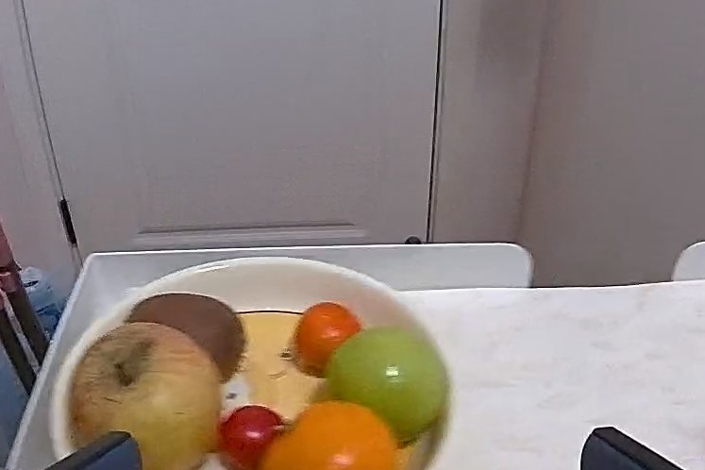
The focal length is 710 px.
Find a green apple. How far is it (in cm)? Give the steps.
Location: (389, 371)
Opposite edges: (341, 344), (442, 409)
Apparent size = sqrt((442 - 341)**2 + (409 - 344)**2) = 120 px
Physical size ~ 5.6 cm
Distance from the camera = focal length * physical size / apparent size = 710 * 5.6 / 120 = 33.1 cm
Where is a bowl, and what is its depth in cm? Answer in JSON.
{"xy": [247, 285], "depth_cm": 41.4}
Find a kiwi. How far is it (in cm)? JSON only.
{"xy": [216, 324], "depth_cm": 36.4}
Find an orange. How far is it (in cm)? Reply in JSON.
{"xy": [331, 469], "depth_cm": 27.3}
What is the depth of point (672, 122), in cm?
77.4
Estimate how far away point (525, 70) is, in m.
1.268
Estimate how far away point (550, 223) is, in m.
1.272
